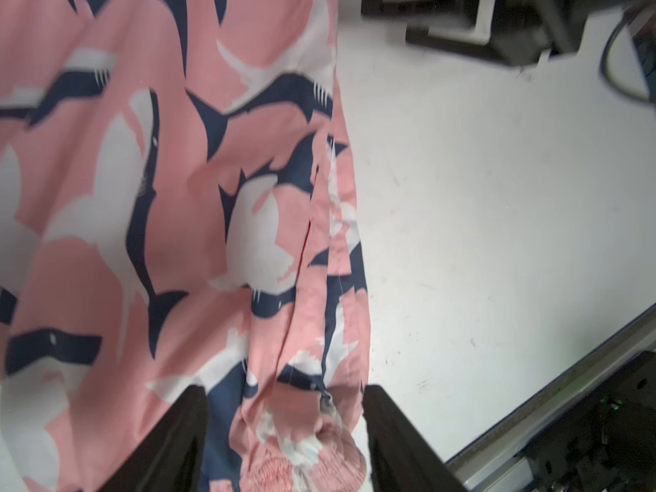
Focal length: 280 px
If the end effector wanted to touch the elastic waistband at [298, 463], how should it shift along each of its own axes in inches?
=> right by 0.2 inches, down by 3.7 inches, forward by 1.1 inches
